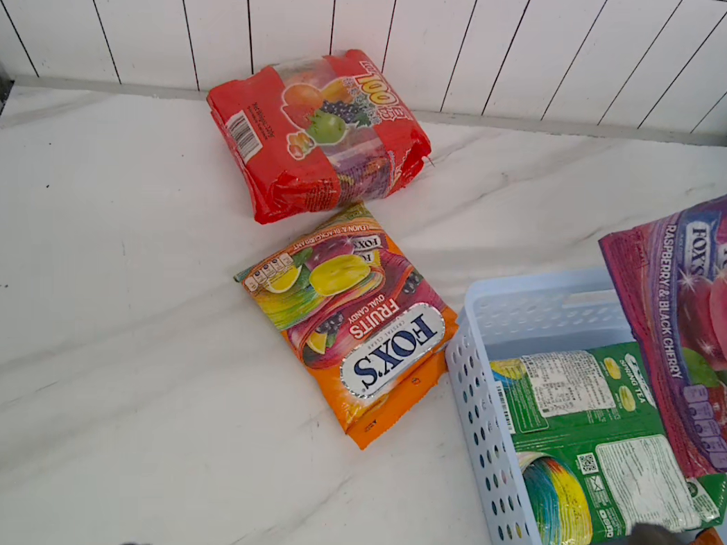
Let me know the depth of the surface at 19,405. approx. 313 mm
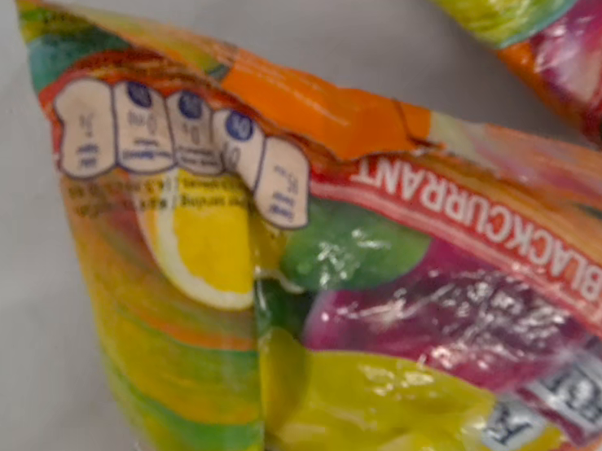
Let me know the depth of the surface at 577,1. approx. 97 mm
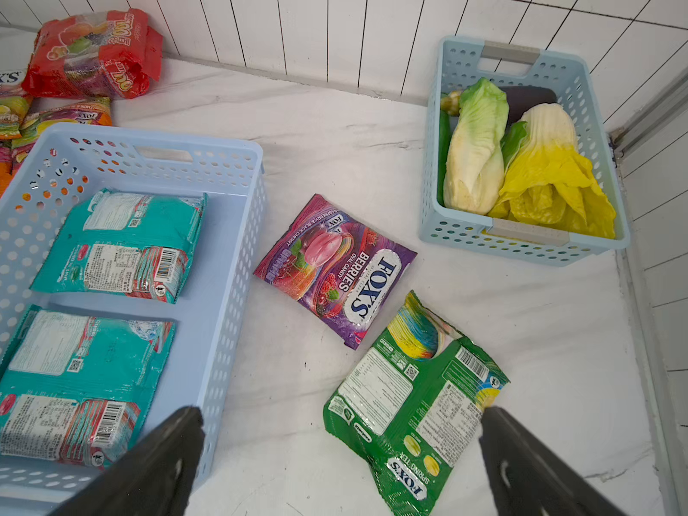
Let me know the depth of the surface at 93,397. approx. 278 mm
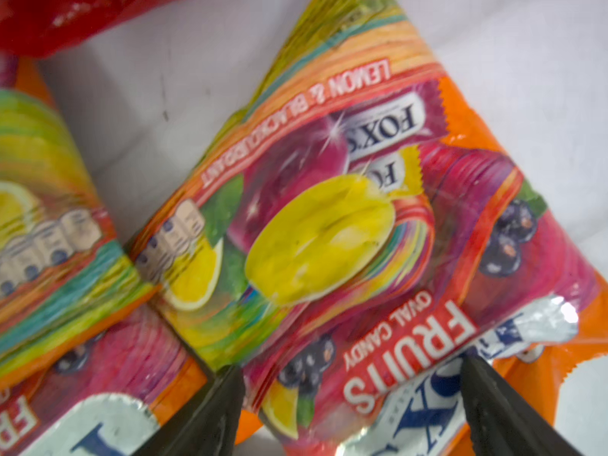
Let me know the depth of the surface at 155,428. approx. 97 mm
